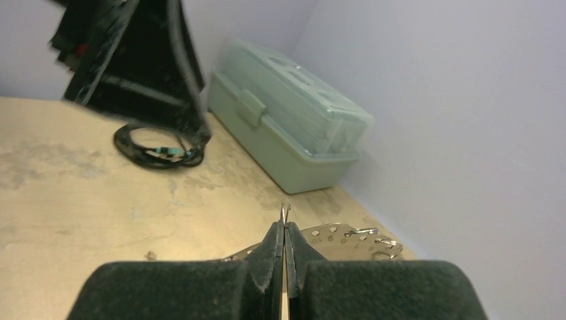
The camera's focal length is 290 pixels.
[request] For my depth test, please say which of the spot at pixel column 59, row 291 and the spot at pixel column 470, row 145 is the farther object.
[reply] spot at pixel column 470, row 145
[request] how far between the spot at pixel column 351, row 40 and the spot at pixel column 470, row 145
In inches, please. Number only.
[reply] 16.0
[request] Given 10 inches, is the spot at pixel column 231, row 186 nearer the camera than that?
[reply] No.
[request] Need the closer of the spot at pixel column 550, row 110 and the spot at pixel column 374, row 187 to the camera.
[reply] spot at pixel column 550, row 110
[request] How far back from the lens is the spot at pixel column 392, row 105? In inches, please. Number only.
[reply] 28.4
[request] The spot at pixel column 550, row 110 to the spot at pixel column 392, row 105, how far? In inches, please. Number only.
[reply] 11.8
